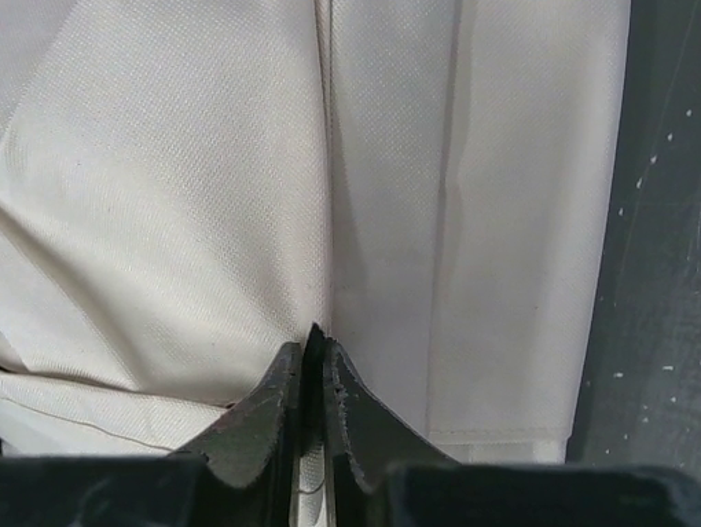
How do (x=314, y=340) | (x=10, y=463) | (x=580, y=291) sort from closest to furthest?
(x=10, y=463) < (x=314, y=340) < (x=580, y=291)

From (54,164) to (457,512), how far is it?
0.168 metres

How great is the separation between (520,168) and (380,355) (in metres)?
0.069

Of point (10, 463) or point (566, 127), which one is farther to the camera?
point (566, 127)

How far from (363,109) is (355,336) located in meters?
0.065

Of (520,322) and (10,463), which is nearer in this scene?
(10,463)

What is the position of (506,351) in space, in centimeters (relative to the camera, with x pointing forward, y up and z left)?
(17.2, -2.8, -4.9)

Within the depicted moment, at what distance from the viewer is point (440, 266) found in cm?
16.6

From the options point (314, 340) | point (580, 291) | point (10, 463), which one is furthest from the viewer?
point (580, 291)

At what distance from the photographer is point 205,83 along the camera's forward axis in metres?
0.146

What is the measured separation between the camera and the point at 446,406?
17.6cm

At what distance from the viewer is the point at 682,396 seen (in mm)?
189

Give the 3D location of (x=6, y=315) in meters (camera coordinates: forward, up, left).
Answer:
(0.177, -0.018, 0.117)

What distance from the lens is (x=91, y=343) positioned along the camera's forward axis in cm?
16.7

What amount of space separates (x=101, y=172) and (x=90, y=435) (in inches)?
3.56

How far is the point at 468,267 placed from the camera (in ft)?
0.547

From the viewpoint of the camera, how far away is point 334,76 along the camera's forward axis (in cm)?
14.6

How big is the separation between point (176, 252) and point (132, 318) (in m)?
0.029

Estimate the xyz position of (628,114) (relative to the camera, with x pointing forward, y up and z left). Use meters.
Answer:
(0.188, 0.051, -0.095)

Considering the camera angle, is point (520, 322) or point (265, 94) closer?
point (265, 94)

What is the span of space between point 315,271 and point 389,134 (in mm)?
43

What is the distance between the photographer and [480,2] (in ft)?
0.494

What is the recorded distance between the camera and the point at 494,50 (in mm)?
153
